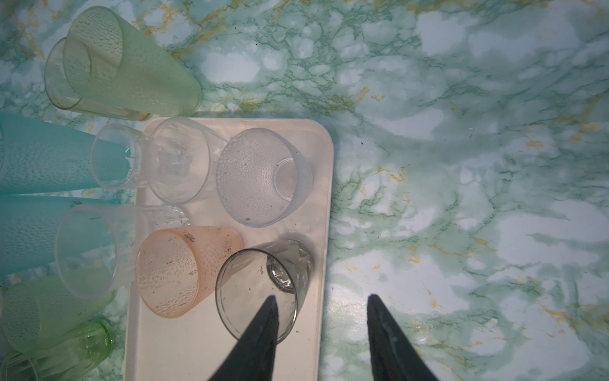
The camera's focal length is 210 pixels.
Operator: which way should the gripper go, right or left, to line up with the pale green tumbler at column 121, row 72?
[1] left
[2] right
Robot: 1
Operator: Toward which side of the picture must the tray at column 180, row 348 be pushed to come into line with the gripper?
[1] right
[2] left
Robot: 1
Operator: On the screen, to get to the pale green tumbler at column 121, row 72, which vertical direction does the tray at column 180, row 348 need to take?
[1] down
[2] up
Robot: 2
